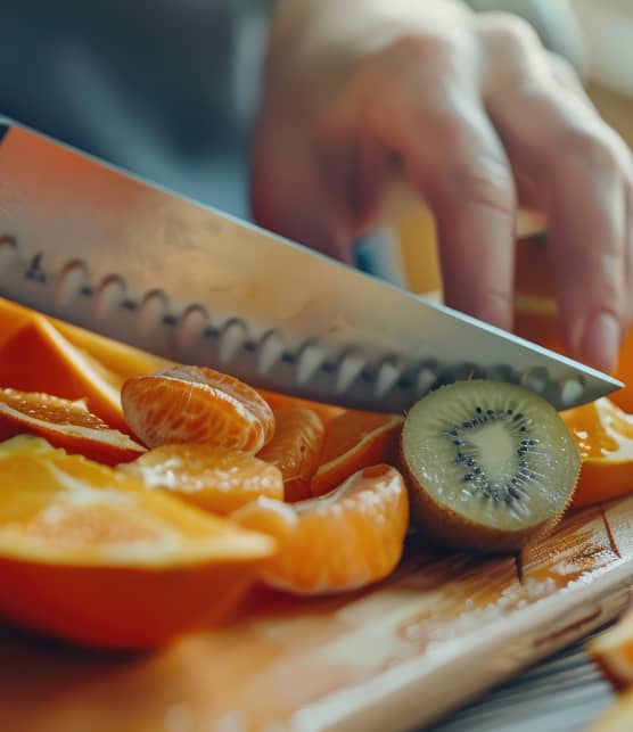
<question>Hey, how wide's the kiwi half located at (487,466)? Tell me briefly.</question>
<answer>Width-wise, the kiwi half located at (487,466) comes in at 4.9cm.</answer>
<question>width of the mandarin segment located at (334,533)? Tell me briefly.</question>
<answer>The real width of the mandarin segment located at (334,533) is roughly 2.4cm.</answer>
